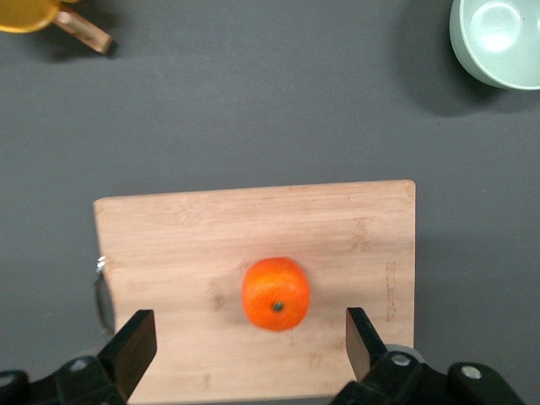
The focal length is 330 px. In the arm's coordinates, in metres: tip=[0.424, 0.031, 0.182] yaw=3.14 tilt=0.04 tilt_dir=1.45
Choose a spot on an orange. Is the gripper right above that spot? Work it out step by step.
Orange: at (274, 287)
Going straight down, the gripper lands at: (263, 244)
Offset right in the image ≈ 0.011 m
Offset up in the image ≈ -0.027 m
Image right, in the arm's axes = (cos(yaw), sin(yaw)) = (cos(3.14), sin(3.14)) = (-1.000, 0.002)
Image up, in the arm's axes = (-sin(yaw), cos(yaw)) = (-0.002, -1.000)
Move = offset right * image right + offset up * image up = 0.011 * (-1.000, 0.002) + (-0.027) * (-0.002, -1.000) = (-0.011, 0.027) m
New position = tip + move = (0.424, 0.031) + (-0.011, 0.027) = (0.413, 0.058) m
Distance to move = sqrt((-0.011)^2 + 0.027^2) = 0.029 m
Lined up (within 0.02 m)? 0.029 >= 0.02, so no
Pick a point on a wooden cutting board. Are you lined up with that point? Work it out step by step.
Wooden cutting board: at (179, 251)
Going straight down, the gripper lands at: (263, 244)
Offset right in the image ≈ -0.089 m
Offset up in the image ≈ -0.006 m
Image right, in the arm's axes = (cos(yaw), sin(yaw)) = (cos(3.14), sin(3.14)) = (-1.000, 0.002)
Image up, in the arm's axes = (-sin(yaw), cos(yaw)) = (-0.002, -1.000)
Move = offset right * image right + offset up * image up = -0.089 * (-1.000, 0.002) + (-0.006) * (-0.002, -1.000) = (0.089, 0.006) m
New position = tip + move = (0.424, 0.031) + (0.089, 0.006) = (0.513, 0.037) m
Distance to move = sqrt(0.089^2 + 0.006^2) = 0.089 m
Lined up (within 0.02 m)? 0.089 >= 0.02, so no
